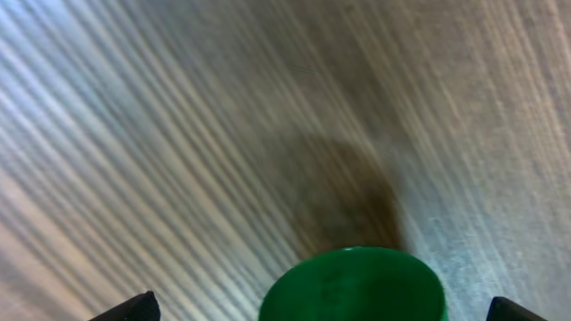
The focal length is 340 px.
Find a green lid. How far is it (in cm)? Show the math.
Pixel: (354, 309)
Endpoints: (260, 312), (445, 312)
Size in pixels = 445 - 260 = 185 px
Real size ≈ 6.4 cm
Distance from the camera = focal length * real size / size in pixels = 340 * 6.4 / 185 = 11.8 cm
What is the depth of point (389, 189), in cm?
14.0
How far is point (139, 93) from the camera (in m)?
0.131
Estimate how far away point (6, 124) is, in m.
0.138
